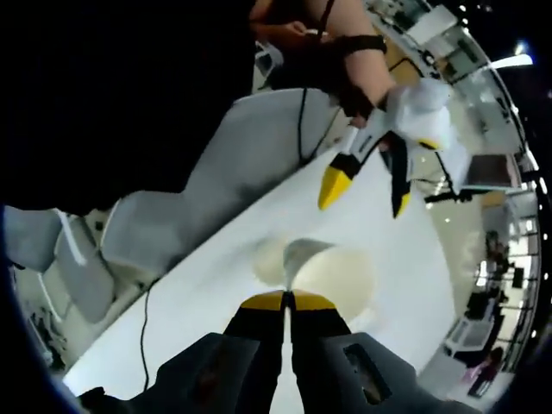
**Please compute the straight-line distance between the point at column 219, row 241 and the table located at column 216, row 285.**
about 85 millimeters

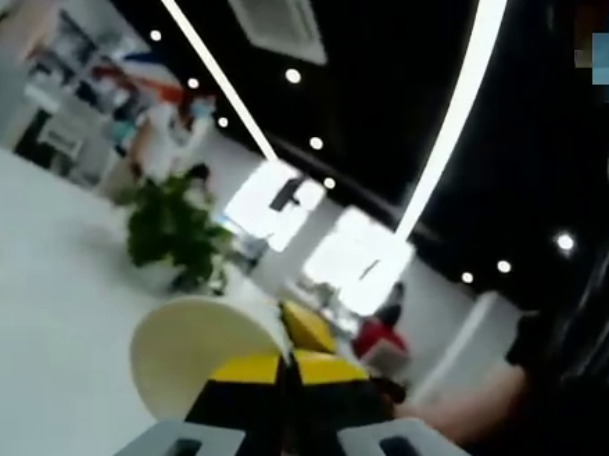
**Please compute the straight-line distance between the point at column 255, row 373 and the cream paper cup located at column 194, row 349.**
about 32 millimeters

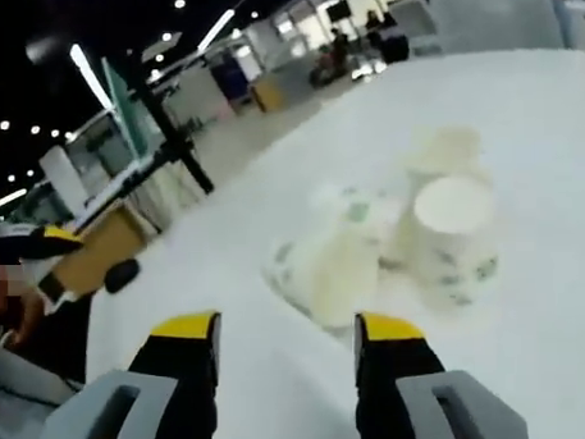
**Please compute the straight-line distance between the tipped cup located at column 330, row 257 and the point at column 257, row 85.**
about 5257 millimeters

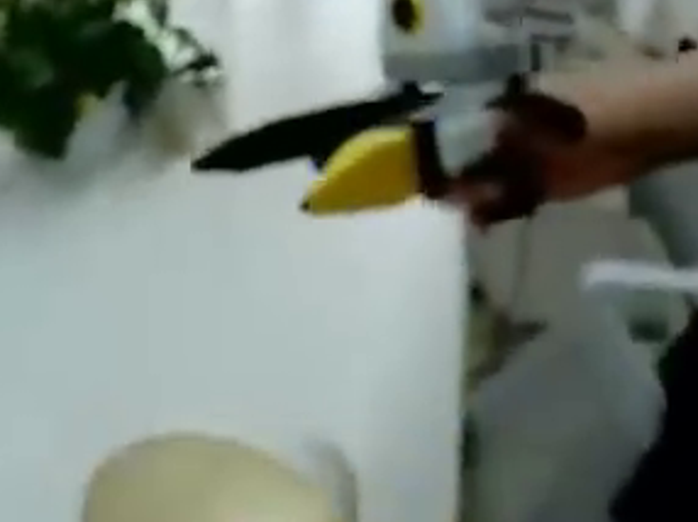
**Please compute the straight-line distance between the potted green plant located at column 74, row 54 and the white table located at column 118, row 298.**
about 341 millimeters

